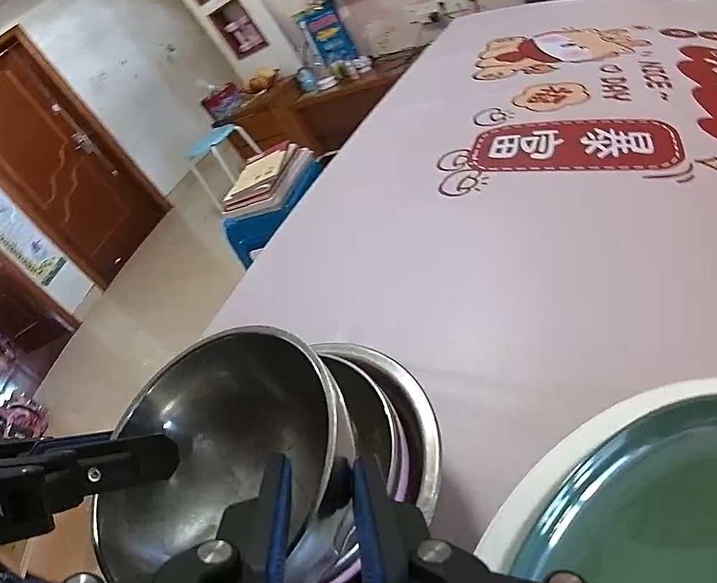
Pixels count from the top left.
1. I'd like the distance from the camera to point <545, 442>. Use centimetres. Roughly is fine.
20 cm.
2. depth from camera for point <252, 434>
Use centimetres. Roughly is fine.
15 cm.
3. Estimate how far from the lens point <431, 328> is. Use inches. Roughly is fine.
11 in.
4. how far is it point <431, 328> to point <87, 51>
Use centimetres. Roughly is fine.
372 cm.
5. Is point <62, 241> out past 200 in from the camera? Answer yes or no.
No.
